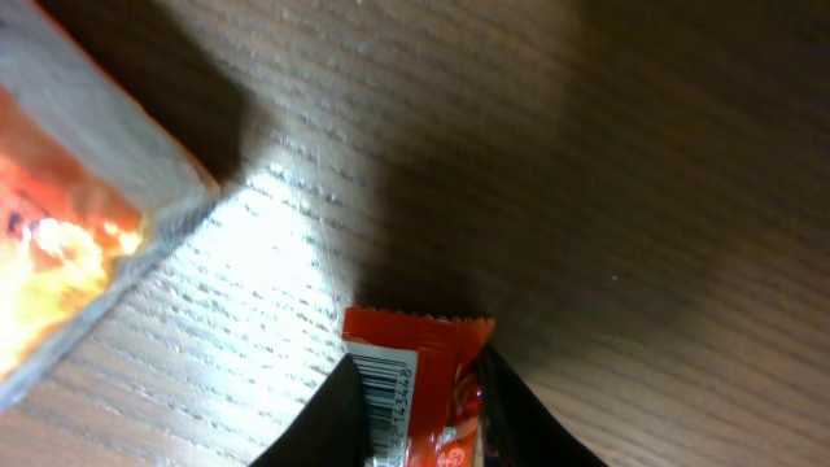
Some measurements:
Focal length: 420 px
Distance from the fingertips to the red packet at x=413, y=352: 0.7in.
